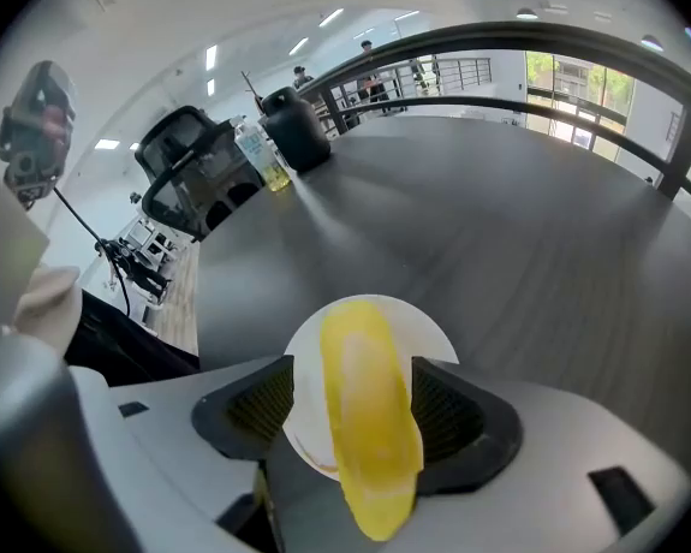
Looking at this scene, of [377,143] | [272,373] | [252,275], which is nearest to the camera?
[272,373]

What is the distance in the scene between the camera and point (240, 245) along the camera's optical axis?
1.145 ft

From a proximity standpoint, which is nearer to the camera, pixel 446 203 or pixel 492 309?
pixel 492 309

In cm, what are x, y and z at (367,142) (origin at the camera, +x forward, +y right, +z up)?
(40.9, 5.5, 34.9)

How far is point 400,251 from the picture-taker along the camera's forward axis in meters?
0.185

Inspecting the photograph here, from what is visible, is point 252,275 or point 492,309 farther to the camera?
point 252,275

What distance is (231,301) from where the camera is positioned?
0.845 ft

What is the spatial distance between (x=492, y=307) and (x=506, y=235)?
0.083m

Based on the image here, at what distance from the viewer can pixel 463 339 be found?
0.387 ft

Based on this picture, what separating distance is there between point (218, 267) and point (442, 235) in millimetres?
410

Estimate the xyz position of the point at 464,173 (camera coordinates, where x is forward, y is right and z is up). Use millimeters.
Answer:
(212, 170, 148)

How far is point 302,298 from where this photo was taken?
7.98 inches

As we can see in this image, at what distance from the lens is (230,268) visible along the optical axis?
0.316 m

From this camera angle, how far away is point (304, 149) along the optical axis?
398mm

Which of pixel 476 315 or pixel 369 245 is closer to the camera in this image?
pixel 476 315

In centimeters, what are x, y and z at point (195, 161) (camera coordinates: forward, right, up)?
(49.4, -55.8, 42.3)

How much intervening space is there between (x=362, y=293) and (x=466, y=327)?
0.315 feet

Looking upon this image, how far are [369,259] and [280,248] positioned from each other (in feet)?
0.512

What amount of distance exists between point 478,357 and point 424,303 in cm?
6.0

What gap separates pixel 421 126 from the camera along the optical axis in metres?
0.362

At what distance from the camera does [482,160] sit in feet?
0.700

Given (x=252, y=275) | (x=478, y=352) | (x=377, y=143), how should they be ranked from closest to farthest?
(x=478, y=352), (x=252, y=275), (x=377, y=143)

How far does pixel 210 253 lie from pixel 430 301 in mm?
508
